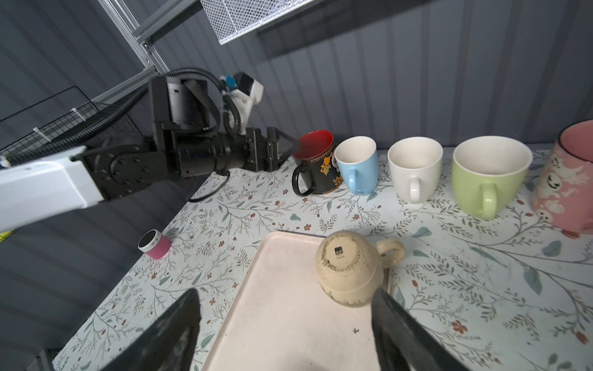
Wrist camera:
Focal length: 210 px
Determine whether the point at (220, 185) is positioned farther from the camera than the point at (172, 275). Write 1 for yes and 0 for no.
1
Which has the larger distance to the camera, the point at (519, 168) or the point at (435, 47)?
The point at (435, 47)
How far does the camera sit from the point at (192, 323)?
Approximately 8.7 cm
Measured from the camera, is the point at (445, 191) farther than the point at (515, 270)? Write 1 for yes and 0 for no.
1
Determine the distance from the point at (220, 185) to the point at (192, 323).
Approximately 68.9 cm
